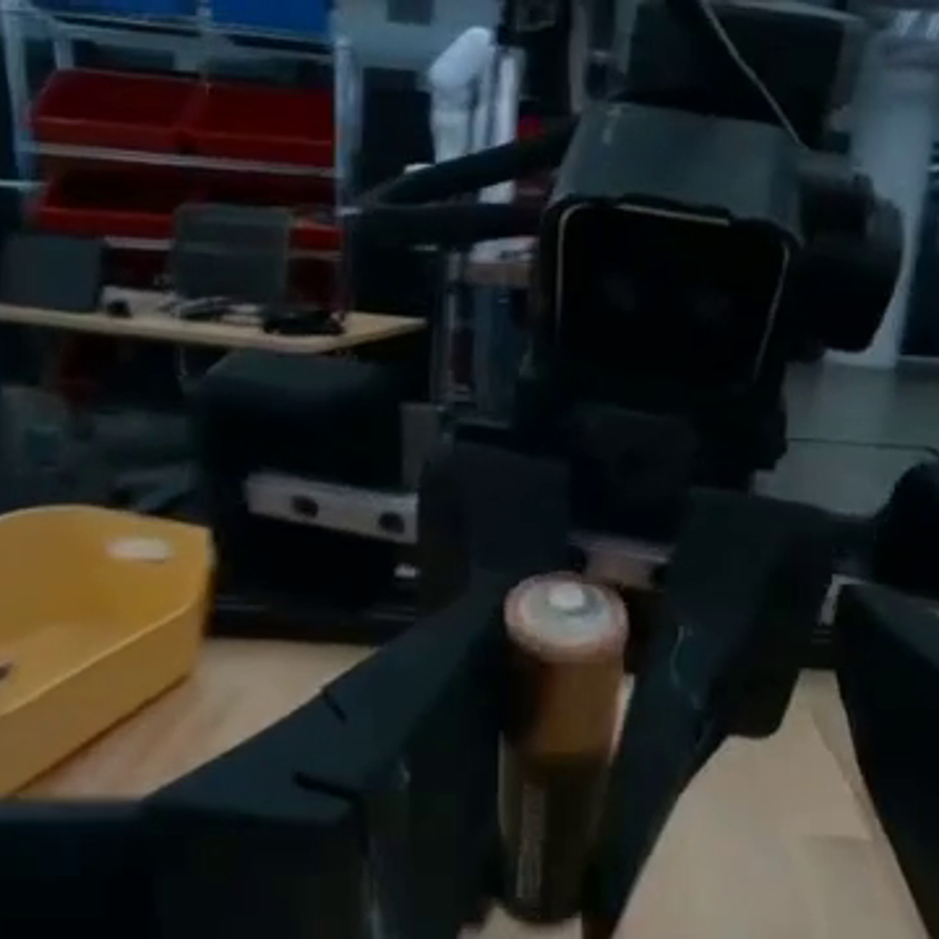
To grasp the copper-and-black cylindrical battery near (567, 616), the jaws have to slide left.
